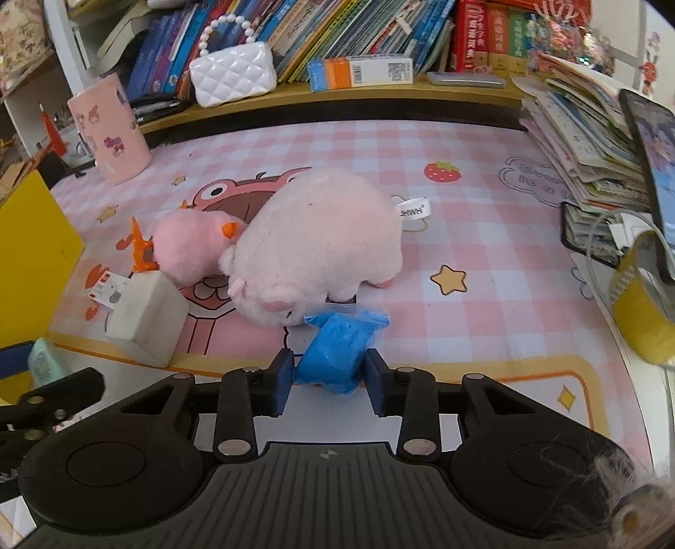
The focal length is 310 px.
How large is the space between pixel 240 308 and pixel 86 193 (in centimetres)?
44.5

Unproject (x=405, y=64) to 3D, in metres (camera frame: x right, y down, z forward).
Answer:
(0.108, -0.292, 0.344)

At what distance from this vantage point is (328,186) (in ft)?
0.525

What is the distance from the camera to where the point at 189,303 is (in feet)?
0.696

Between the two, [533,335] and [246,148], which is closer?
[533,335]

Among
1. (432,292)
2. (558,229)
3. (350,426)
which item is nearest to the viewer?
(350,426)

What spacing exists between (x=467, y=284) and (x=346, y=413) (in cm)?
11.3

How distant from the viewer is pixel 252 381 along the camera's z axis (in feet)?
0.314

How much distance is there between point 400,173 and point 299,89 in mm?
230

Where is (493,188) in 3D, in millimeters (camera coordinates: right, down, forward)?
(156, -86, 256)

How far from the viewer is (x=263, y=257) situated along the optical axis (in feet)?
0.496

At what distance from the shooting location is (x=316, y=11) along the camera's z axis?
1.083ft

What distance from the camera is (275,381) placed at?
9.8 centimetres

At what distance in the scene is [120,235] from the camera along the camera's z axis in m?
0.289

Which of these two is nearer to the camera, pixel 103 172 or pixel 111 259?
pixel 111 259

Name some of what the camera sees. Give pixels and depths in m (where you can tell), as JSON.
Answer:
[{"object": "smaller pink plush", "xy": [186, 247], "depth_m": 0.186}, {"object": "blue plastic bag", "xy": [338, 342], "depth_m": 0.133}, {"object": "big pink plush pig", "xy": [321, 254], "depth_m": 0.152}, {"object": "white block", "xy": [146, 321], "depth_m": 0.163}, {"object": "yellow tape roll", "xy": [641, 317]}, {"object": "propped phone", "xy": [650, 148]}]

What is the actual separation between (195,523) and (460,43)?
529mm

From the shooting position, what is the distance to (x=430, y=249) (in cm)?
21.7
